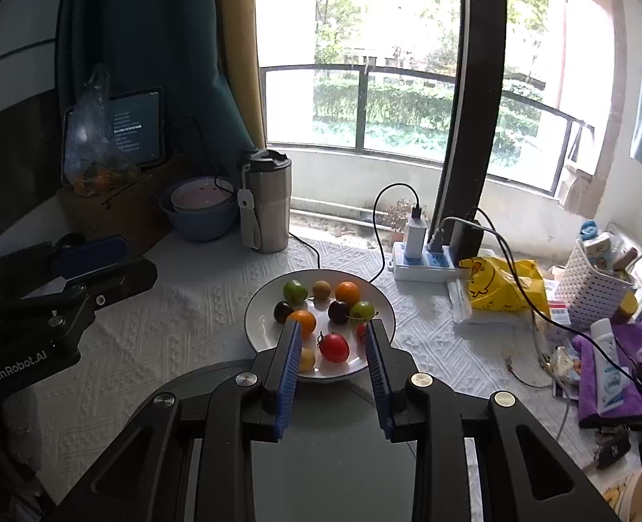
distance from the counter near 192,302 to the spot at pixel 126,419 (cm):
19.4
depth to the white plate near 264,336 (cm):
31.8
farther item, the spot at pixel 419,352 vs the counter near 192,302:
counter near 192,302
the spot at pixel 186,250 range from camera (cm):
47.1
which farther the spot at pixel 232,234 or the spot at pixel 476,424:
spot at pixel 232,234
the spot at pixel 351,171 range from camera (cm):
185.9
